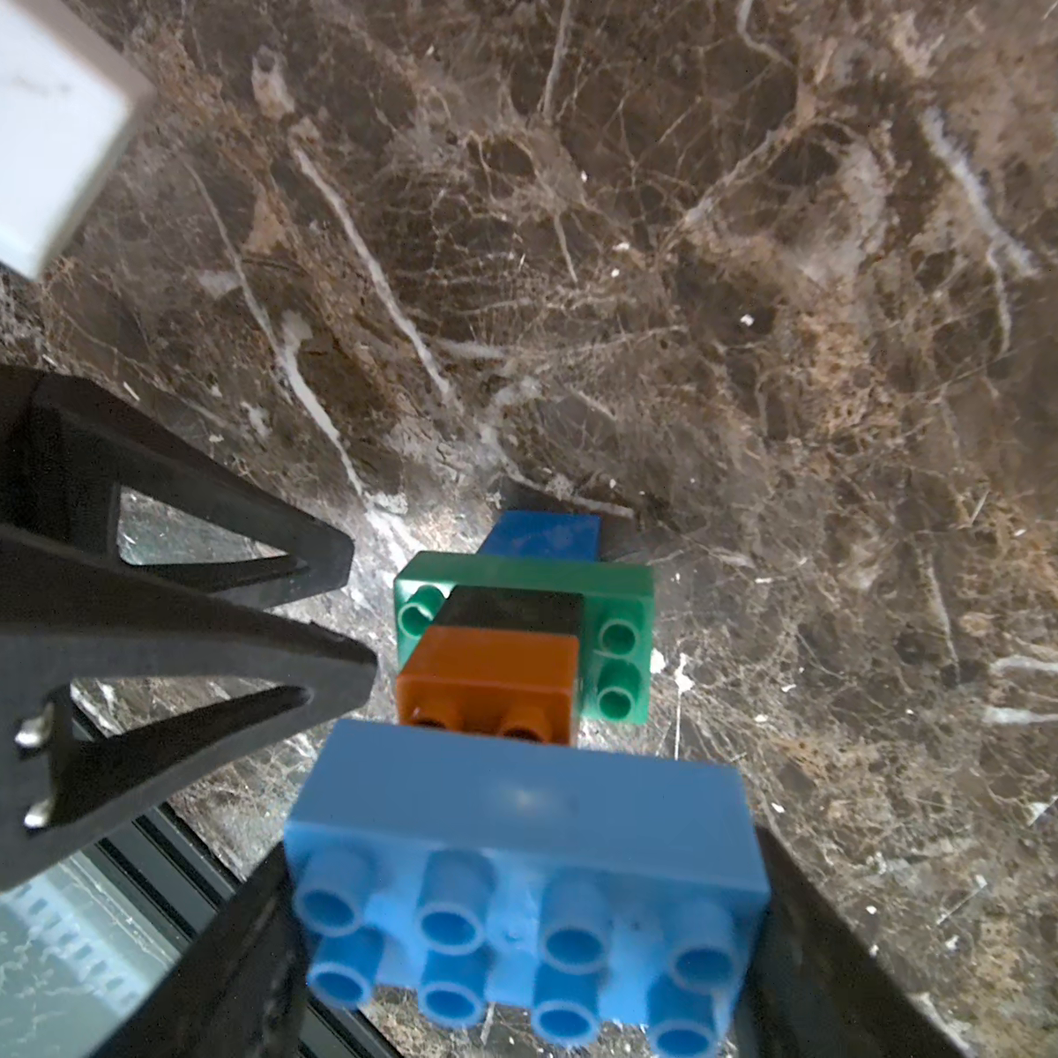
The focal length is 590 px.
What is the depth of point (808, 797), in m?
0.207
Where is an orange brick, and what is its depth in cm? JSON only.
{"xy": [485, 681], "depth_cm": 10.5}
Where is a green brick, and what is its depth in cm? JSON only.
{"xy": [614, 644], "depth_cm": 13.8}
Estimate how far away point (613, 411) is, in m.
0.182
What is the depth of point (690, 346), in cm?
17.2
